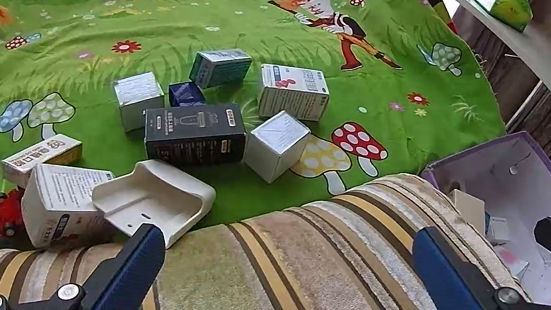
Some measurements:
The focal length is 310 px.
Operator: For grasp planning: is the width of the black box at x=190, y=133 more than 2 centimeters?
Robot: Yes.
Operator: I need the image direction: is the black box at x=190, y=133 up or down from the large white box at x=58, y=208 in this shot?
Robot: Up.
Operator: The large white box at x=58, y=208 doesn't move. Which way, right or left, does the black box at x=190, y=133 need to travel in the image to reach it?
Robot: Left.
